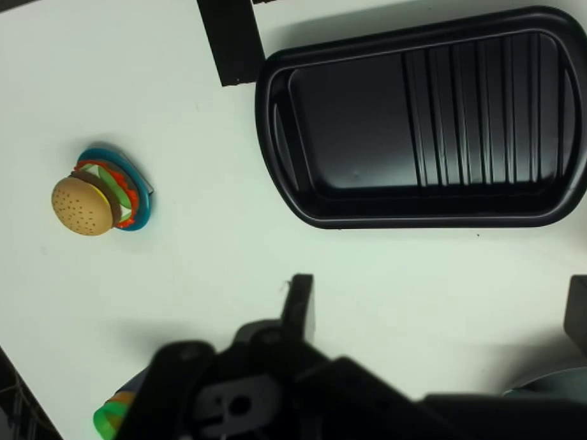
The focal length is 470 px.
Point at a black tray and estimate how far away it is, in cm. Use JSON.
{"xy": [351, 134], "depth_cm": 39.4}
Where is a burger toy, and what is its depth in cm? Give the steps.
Location: (87, 203)
Endpoints: (77, 232), (132, 165)
Apparent size = √((132 − 77)² + (232 − 165)²) = 87 px
Actual size ≈ 9.0 cm
Depth = focal length × actual size / apparent size = 470 × 9.0 / 87 = 48.6 cm
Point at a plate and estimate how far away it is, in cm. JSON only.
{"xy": [566, 385], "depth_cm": 43.3}
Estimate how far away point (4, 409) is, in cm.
288.3
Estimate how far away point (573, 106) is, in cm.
31.5
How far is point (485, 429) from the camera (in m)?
0.087
